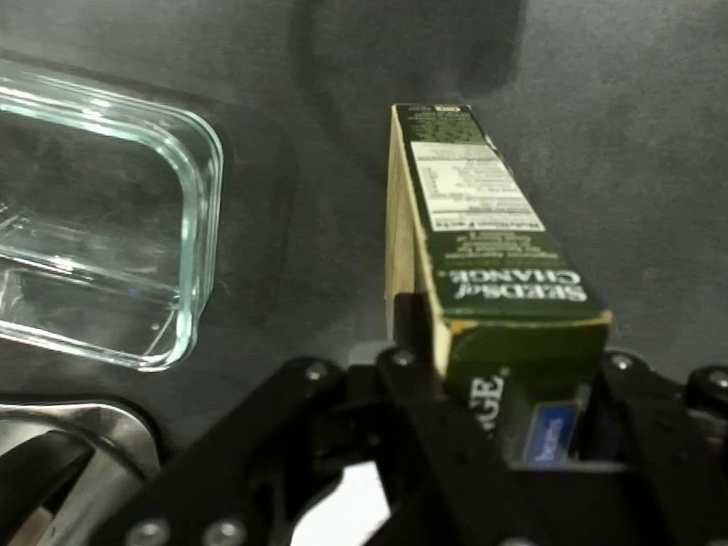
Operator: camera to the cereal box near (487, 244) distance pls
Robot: Maybe 13.1 cm.
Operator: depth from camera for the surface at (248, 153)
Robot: Estimated at 29.8 cm.
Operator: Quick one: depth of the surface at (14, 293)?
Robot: It's roughly 31.9 cm from the lens.
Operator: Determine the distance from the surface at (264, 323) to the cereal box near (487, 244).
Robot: About 23.4 cm apart.
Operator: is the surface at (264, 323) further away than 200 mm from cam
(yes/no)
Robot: Yes.
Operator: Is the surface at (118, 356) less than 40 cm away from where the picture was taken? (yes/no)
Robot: Yes.
